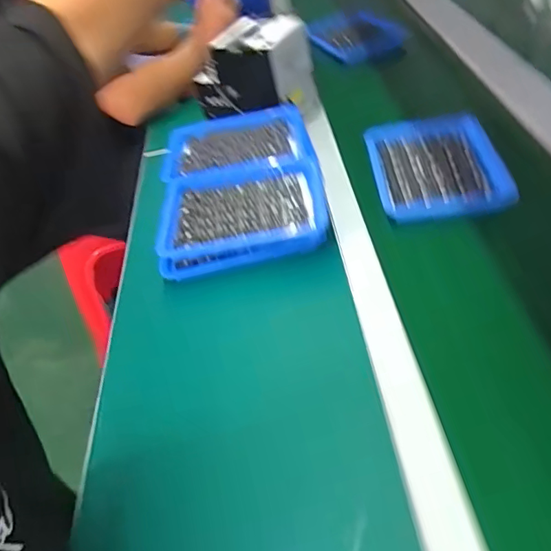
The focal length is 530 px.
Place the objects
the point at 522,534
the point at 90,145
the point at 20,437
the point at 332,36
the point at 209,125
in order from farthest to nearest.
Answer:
the point at 332,36 → the point at 90,145 → the point at 209,125 → the point at 522,534 → the point at 20,437

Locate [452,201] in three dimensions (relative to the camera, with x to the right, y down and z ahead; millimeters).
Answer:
(235, -98, 703)

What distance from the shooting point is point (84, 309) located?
1.347 m

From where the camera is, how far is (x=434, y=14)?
1818 mm

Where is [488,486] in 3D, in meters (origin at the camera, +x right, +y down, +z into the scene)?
(0.219, 0.217, 0.557)

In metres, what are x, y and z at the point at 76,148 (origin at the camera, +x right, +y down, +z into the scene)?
(-0.379, -0.242, 1.015)

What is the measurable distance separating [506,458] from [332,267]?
0.273m

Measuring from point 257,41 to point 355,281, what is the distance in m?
0.445

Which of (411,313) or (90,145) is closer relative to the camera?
(411,313)

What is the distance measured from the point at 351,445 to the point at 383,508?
2.72 inches

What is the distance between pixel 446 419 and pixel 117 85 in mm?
791

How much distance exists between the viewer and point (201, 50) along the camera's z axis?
911 millimetres

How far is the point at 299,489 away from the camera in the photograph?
57.6 cm

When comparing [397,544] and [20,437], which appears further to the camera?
[397,544]

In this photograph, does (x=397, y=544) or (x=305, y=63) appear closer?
(x=397, y=544)

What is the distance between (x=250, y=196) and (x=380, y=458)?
0.373m

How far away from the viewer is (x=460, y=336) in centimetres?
55.9

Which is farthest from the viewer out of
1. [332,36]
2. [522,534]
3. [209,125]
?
[332,36]

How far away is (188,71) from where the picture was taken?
951 millimetres

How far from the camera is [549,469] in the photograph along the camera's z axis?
0.539 m

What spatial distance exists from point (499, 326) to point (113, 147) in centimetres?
78.4

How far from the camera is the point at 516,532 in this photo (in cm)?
53.9

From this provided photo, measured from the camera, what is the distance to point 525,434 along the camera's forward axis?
1.805ft
